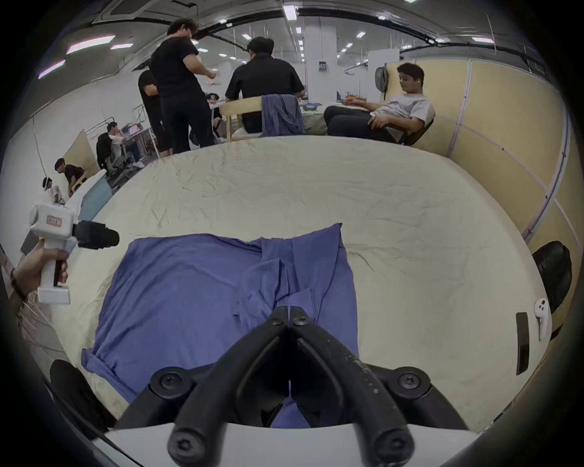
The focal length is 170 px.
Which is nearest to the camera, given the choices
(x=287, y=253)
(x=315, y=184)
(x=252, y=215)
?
(x=287, y=253)

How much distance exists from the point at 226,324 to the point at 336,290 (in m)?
0.172

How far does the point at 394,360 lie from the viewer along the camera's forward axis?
167mm

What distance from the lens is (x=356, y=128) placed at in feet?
3.195

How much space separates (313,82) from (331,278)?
6.378m

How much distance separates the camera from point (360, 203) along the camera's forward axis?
393 mm

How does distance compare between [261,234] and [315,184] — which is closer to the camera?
[261,234]

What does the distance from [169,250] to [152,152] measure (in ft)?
16.347

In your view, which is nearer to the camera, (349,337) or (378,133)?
(349,337)

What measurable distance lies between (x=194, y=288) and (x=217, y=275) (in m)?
0.050

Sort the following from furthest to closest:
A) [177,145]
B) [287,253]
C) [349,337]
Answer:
[177,145] → [287,253] → [349,337]

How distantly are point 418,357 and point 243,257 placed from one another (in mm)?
336

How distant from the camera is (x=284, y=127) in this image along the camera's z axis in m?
0.964

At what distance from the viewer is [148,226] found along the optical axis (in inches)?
15.38

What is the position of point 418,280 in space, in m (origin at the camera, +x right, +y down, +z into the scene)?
(0.221, 0.081, 0.244)

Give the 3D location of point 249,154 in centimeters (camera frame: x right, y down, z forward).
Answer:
(-17.7, -33.0, 65.6)

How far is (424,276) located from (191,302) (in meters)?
0.412

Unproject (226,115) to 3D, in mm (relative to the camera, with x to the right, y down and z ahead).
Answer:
(-437, -783, 914)

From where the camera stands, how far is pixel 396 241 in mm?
306

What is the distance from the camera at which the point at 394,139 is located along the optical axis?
3.361 ft

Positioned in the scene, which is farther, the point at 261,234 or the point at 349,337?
the point at 261,234

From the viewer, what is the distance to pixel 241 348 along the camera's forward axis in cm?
6.3

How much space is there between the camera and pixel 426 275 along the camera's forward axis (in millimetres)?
248
